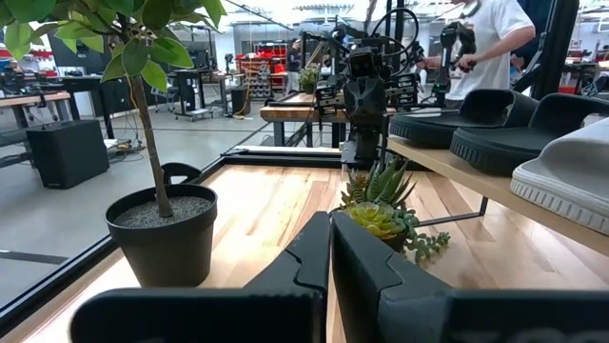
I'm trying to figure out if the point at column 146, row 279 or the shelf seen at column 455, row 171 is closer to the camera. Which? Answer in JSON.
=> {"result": "shelf seen at column 455, row 171"}
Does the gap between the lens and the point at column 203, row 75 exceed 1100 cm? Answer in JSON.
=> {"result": false}
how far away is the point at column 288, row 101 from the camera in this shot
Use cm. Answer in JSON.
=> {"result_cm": 211.0}
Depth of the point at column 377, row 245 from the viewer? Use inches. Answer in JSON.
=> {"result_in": 3.1}
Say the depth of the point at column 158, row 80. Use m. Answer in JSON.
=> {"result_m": 0.280}
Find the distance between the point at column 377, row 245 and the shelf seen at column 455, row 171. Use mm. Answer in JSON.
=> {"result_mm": 253}
